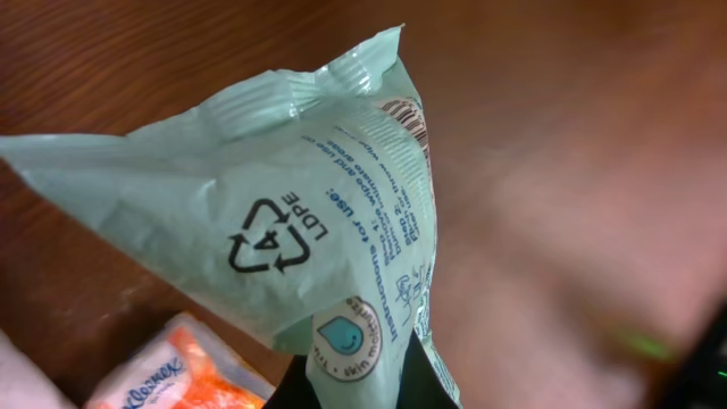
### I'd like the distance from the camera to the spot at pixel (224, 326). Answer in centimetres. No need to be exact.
20 cm.

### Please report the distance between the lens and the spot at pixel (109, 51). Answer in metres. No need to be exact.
0.18 m.

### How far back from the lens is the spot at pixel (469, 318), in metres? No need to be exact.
0.28 m.

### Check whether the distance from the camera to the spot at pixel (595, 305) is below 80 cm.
Yep.

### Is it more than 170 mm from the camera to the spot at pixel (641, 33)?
Yep.

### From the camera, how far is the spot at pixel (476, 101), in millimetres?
268 mm.

